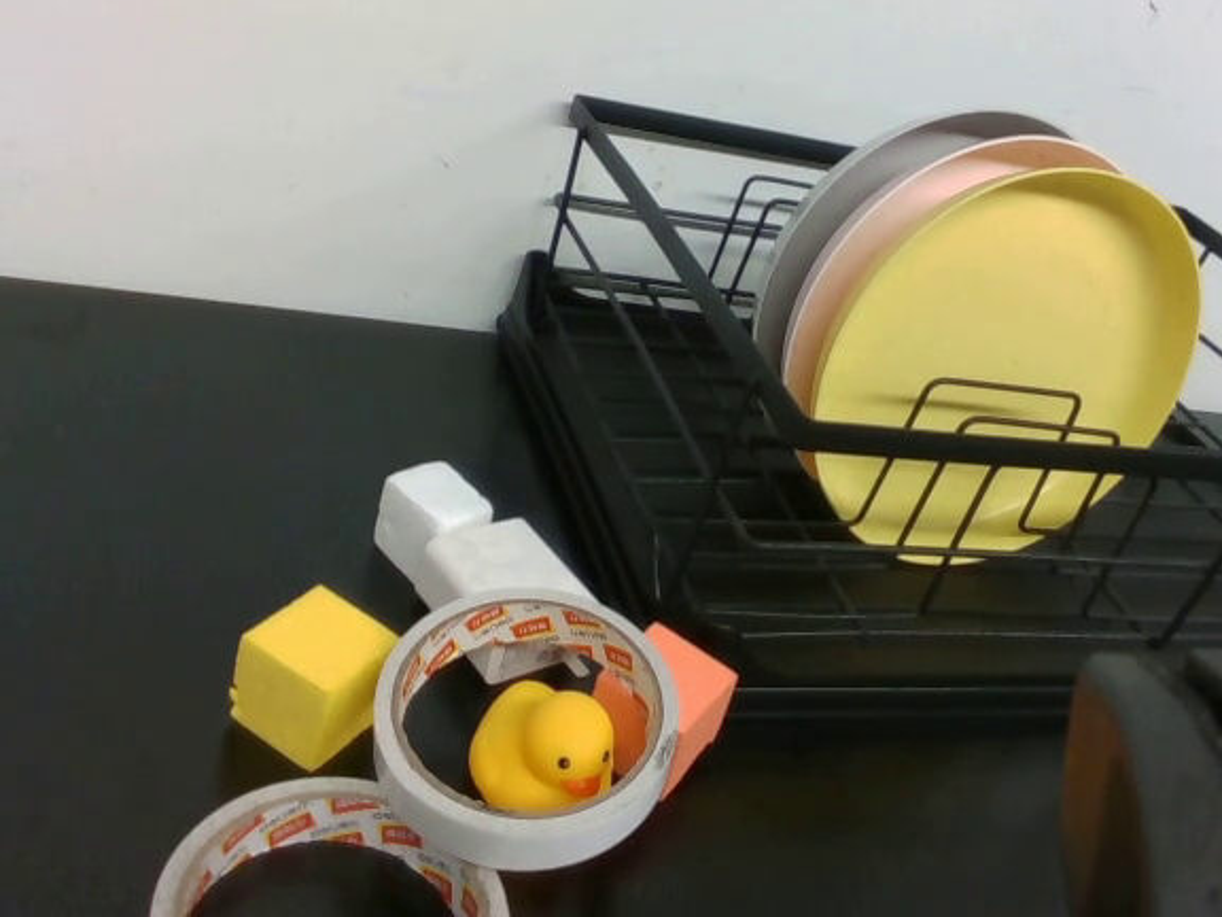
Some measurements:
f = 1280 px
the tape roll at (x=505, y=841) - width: 8.9 cm
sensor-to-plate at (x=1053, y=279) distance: 59.5 cm
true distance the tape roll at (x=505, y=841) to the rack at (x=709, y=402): 33.9 cm
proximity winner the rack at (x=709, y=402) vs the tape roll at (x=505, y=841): the tape roll
